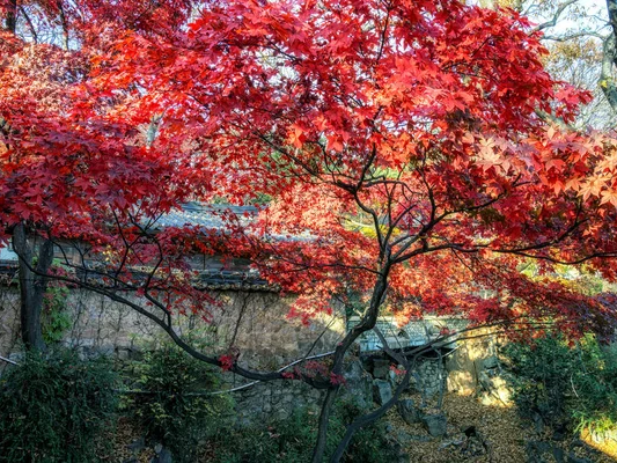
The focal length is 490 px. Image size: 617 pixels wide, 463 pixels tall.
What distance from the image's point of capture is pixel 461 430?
9.45 m

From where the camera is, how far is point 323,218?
23.0ft

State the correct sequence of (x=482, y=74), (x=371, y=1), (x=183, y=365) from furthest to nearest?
1. (x=183, y=365)
2. (x=482, y=74)
3. (x=371, y=1)

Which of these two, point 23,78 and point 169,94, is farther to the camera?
point 23,78

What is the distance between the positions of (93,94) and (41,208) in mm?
1273

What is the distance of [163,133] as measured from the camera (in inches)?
158

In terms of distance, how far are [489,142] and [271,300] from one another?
17.7 ft

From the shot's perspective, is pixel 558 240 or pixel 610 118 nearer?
pixel 558 240

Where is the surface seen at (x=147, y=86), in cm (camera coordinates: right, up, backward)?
(-121, 109, -374)

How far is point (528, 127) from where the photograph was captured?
12.0 ft

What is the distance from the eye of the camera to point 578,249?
4.06 metres

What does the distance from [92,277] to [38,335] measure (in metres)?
1.34

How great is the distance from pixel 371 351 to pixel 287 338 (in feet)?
12.3

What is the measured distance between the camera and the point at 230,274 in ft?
25.6

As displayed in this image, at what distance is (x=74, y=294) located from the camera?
22.4 ft

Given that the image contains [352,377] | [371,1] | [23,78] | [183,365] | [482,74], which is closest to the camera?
[371,1]

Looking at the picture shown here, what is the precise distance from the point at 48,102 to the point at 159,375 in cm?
320

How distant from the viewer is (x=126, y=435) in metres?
6.04

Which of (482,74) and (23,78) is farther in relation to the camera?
(23,78)

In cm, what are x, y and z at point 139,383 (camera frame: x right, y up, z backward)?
(-217, -196, -639)

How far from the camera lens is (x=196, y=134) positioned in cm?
364

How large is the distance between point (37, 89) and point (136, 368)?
3530 millimetres

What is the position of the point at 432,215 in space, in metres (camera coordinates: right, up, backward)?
(0.83, 0.10, -3.28)
